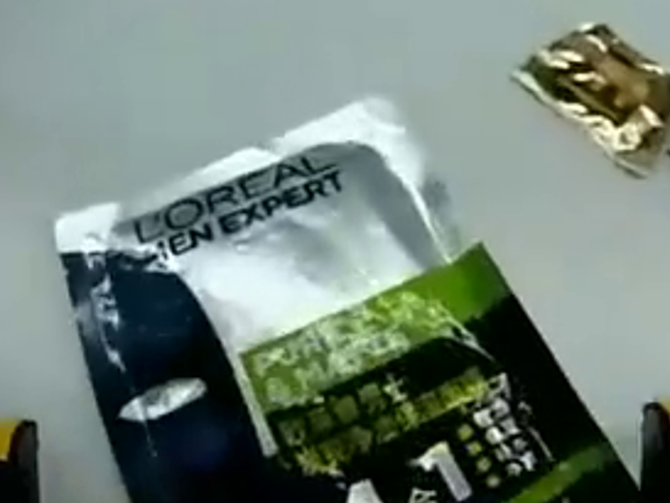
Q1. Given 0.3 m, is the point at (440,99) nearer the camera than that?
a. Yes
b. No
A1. a

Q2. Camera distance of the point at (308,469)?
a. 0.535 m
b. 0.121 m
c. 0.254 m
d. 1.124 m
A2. b

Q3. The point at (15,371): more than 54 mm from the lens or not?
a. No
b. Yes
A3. b

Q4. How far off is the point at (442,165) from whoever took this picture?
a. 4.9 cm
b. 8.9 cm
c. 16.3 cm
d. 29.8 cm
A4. c

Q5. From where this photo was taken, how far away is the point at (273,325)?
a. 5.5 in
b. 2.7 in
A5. a

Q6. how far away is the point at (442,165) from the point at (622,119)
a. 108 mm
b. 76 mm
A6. b

